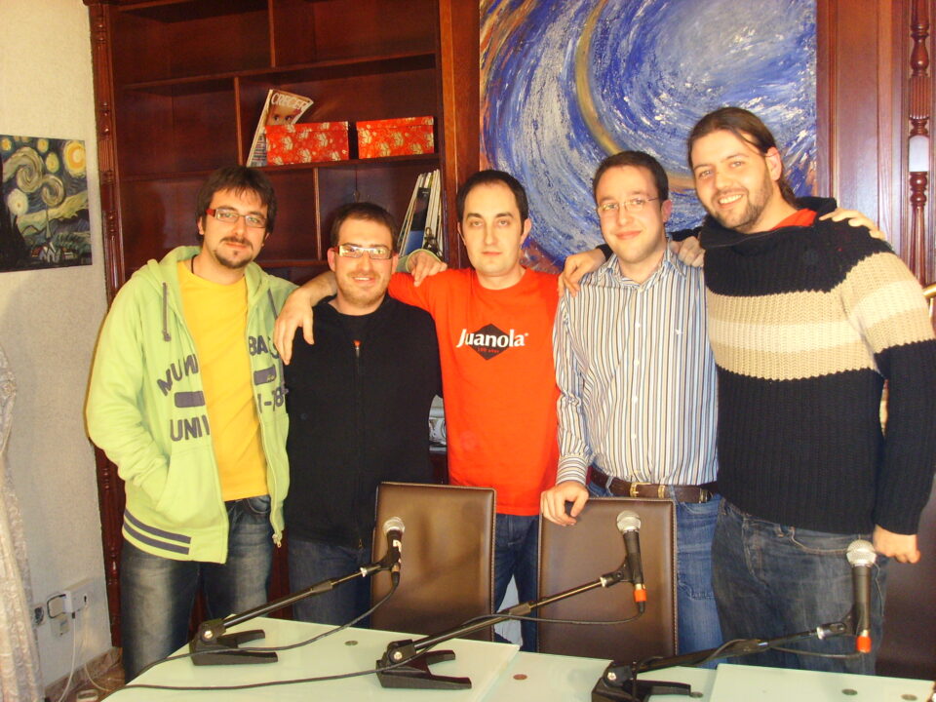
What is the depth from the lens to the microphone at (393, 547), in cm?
244.1
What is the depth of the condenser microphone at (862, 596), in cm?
183.9
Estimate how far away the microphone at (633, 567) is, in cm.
222.3
